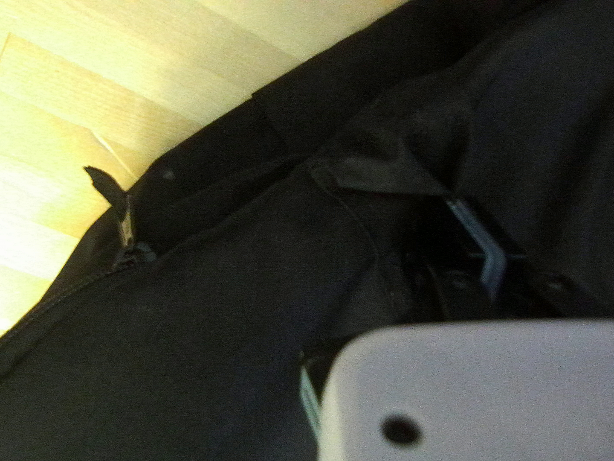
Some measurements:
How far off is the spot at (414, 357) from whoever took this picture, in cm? ~7.5 cm
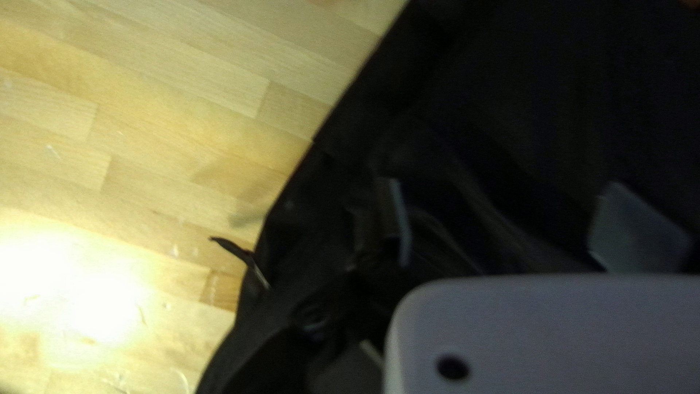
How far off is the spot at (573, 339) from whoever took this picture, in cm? ~6.6 cm
